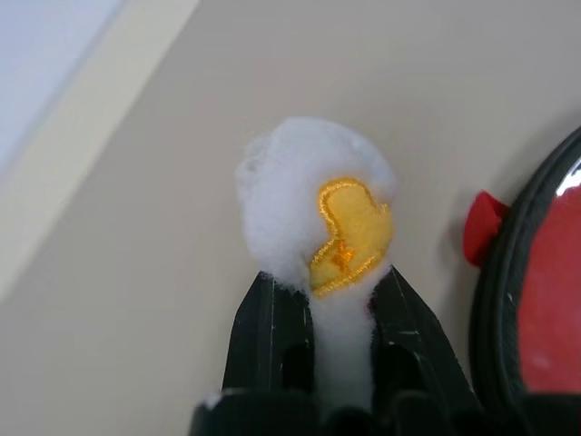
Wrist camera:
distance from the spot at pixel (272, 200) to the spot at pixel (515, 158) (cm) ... 12.2
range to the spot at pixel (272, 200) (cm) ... 7.5
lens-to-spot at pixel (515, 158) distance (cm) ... 14.6
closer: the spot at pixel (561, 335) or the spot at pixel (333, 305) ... spot at pixel (333, 305)
